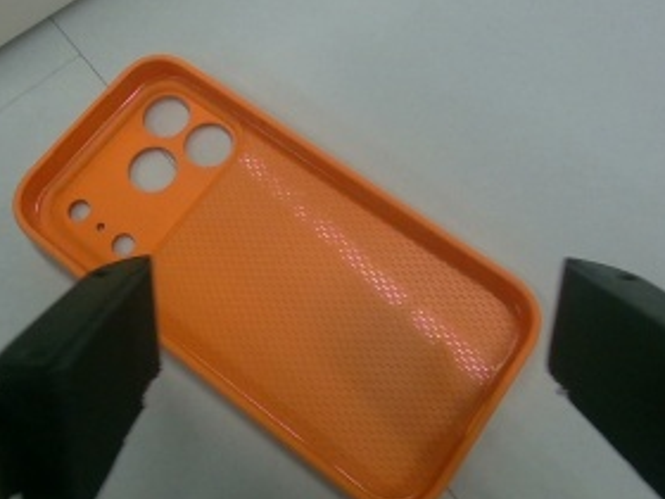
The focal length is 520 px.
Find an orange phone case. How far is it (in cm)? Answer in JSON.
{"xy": [357, 326], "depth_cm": 15.4}
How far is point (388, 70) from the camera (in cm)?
18.1
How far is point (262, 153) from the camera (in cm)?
17.2
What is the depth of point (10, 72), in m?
0.190
